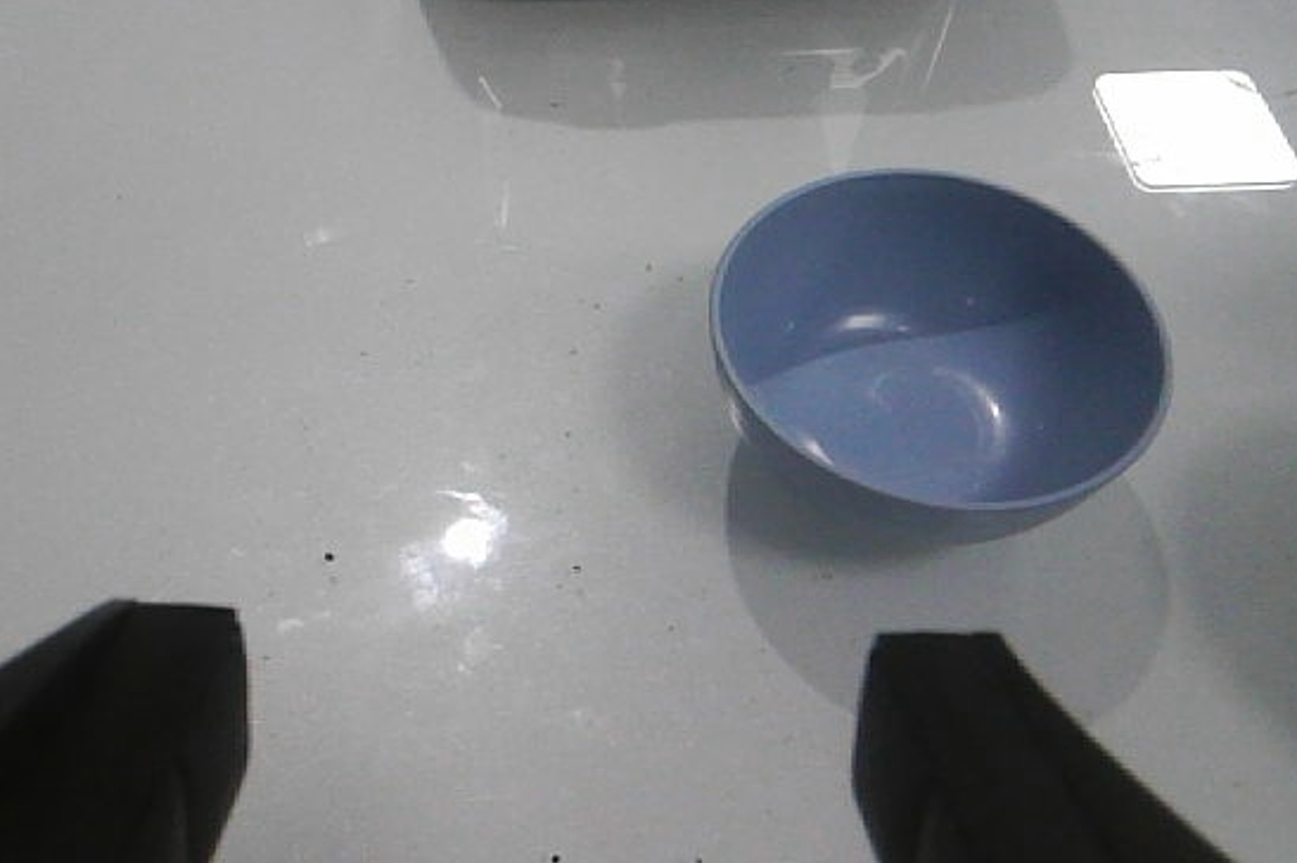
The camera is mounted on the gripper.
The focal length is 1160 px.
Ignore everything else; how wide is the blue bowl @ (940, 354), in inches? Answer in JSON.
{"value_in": 5.2}
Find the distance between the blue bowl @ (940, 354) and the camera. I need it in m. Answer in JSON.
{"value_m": 0.405}
